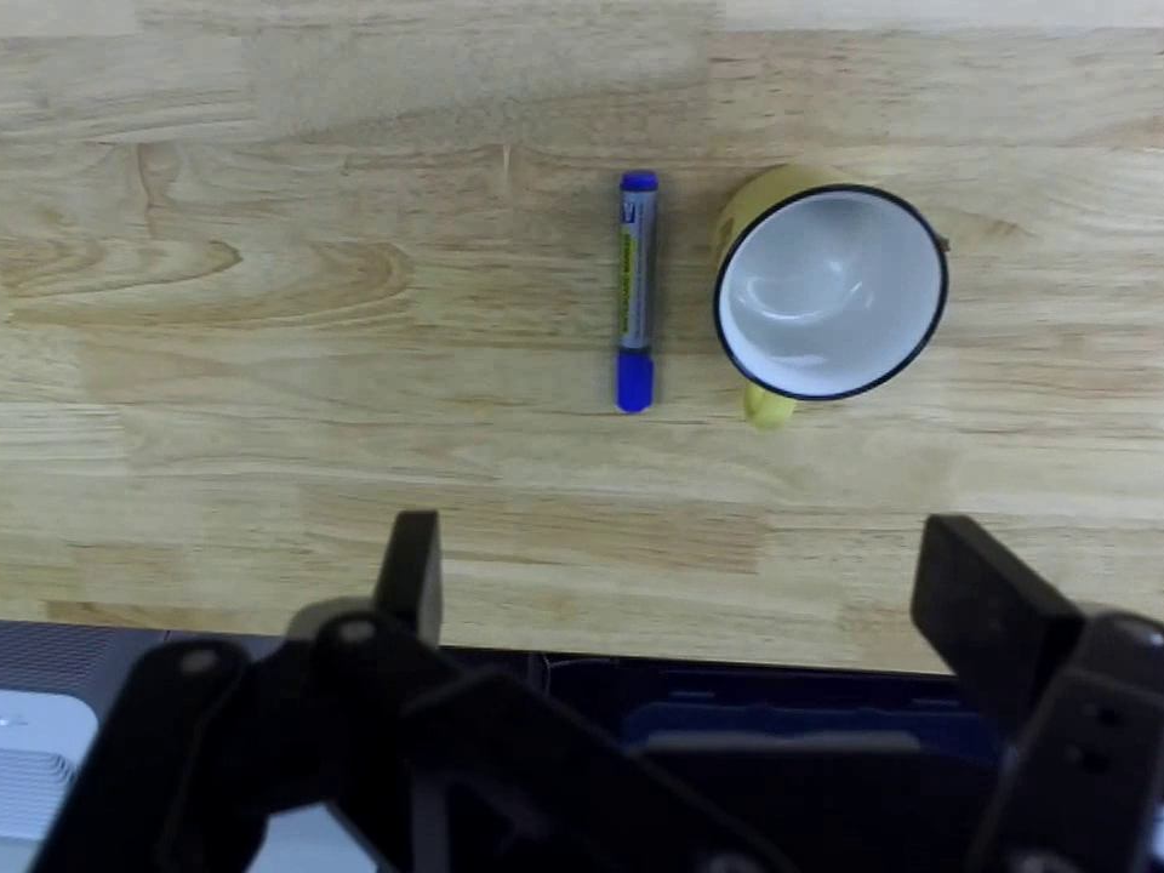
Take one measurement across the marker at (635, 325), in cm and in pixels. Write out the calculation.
Real size: about 12.9 cm
Edges: (634, 413), (639, 171)
Size in pixels = sqrt((639 - 634)^2 + (413 - 171)^2) = 242 px
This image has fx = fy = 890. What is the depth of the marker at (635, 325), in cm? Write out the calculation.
Depth = focal length * real size / size in pixels = 890 * 12.9 / 242 = 47.4 cm
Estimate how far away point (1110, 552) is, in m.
0.517
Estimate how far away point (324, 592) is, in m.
0.590
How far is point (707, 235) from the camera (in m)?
0.458
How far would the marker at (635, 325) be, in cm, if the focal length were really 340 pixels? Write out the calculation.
Depth = focal length * real size / size in pixels = 340 * 12.9 / 242 = 18.1 cm
